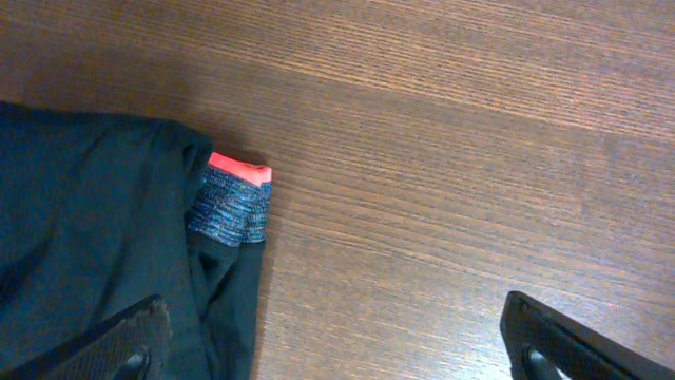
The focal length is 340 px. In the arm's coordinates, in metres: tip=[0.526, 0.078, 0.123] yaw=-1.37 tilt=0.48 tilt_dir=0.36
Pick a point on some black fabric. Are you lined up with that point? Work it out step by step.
Black fabric: at (101, 173)
Where the gripper would land: (353, 246)
Offset right in the image: about -0.133 m
Offset up in the image: about 0.043 m
Image right, in the arm's axes = (cos(yaw), sin(yaw)) = (cos(-1.37), sin(-1.37)) = (0.199, -0.980)
Image up, in the arm's axes = (-sin(yaw), cos(yaw)) = (0.980, 0.199)
Move = offset right * image right + offset up * image up = -0.133 * (0.199, -0.980) + 0.043 * (0.980, 0.199) = (0.016, 0.139) m
Target = tip + move = (0.526, 0.078) + (0.016, 0.139) = (0.542, 0.217) m
Distance to move = sqrt(0.016^2 + 0.139^2) = 0.140 m
Lined up (within 0.02 m)? 0.140 >= 0.02, so no
